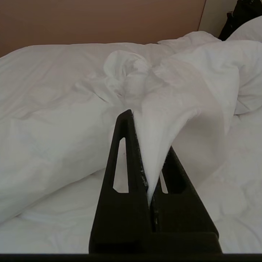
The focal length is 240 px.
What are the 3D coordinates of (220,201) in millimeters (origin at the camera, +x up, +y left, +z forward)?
(-173, -218, 587)

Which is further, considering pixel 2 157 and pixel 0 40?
pixel 0 40

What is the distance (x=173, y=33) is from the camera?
2376 mm

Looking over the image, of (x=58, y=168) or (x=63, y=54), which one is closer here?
(x=58, y=168)

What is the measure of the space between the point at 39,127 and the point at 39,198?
17.5 cm

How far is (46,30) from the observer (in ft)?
7.44

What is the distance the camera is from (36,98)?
96.1 centimetres

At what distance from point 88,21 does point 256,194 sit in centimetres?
217.1

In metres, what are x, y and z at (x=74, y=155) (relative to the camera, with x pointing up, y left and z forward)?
(-0.060, 0.142, 0.575)

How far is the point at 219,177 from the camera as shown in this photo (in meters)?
0.66

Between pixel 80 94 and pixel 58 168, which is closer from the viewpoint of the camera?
pixel 58 168

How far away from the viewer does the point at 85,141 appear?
59.7 centimetres

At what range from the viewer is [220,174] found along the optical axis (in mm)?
665

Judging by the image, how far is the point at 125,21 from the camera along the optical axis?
2.27m

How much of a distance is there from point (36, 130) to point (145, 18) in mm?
2041

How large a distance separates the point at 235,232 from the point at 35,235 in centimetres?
43.4

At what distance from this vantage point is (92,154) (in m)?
0.60
